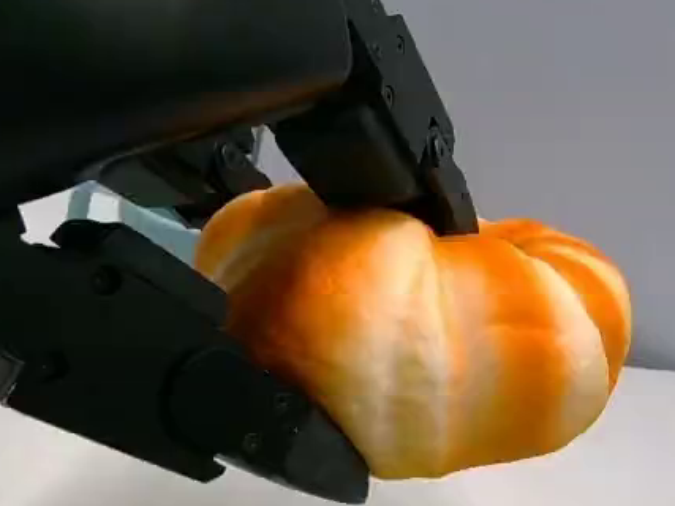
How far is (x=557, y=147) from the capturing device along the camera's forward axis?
0.43 m

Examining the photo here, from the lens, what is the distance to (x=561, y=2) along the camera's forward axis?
39.0 cm

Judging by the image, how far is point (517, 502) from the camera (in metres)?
0.29

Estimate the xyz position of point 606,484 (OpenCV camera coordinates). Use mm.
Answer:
(139, 120, 317)

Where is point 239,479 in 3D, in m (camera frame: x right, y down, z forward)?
(-0.043, 0.100, 0.275)

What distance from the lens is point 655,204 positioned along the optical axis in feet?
1.37

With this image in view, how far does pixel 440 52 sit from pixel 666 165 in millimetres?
170

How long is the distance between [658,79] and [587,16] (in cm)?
6.0

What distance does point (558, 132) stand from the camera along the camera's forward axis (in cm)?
42.5

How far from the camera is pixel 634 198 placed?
0.42 metres

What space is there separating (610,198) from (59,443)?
369 millimetres

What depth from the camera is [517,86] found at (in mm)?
424

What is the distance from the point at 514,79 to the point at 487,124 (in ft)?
0.12

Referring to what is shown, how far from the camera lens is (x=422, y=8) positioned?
42.3 cm

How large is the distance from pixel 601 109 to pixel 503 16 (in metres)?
0.09

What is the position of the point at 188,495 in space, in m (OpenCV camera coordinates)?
(-0.062, 0.102, 0.263)

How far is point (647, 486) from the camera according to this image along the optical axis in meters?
0.32
